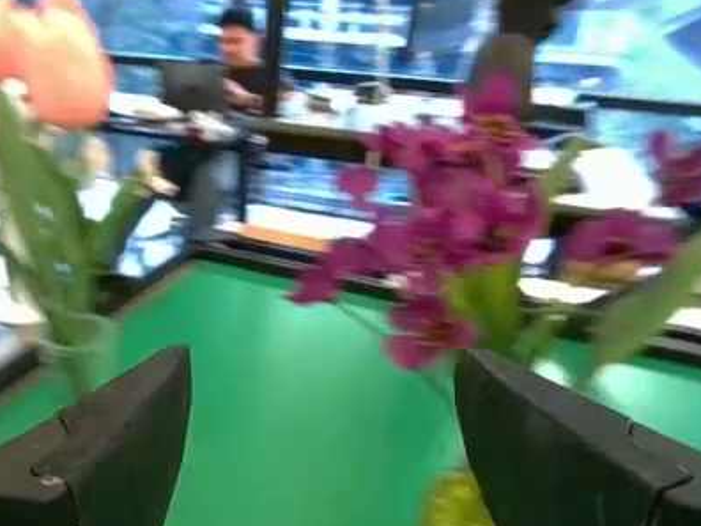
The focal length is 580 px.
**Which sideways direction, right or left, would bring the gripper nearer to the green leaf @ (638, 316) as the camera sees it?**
Right.

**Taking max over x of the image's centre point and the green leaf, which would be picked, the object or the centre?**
The object.

